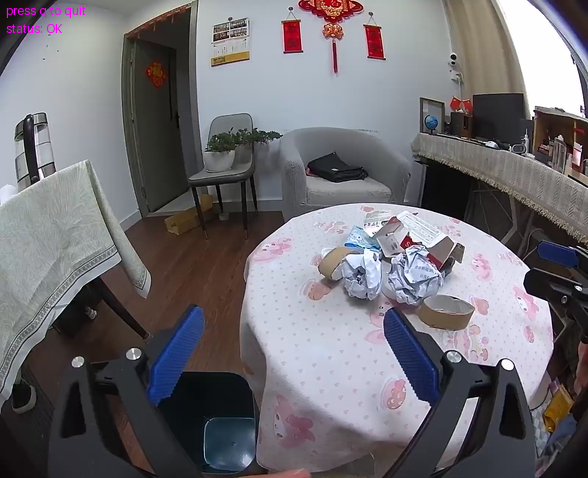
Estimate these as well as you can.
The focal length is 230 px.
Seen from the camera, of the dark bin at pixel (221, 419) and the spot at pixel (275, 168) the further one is the spot at pixel (275, 168).
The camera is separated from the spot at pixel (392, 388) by 0.14 m.
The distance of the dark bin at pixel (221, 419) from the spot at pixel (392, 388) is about 0.60 m.
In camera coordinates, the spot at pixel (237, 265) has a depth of 1.20 m.
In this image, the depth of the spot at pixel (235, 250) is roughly 1.34 m.
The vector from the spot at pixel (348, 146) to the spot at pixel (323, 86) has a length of 0.50 m.
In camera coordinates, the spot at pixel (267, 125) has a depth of 1.53 m.
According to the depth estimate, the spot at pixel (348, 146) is 1.44 m from the camera.
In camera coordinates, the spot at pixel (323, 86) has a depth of 1.35 m.
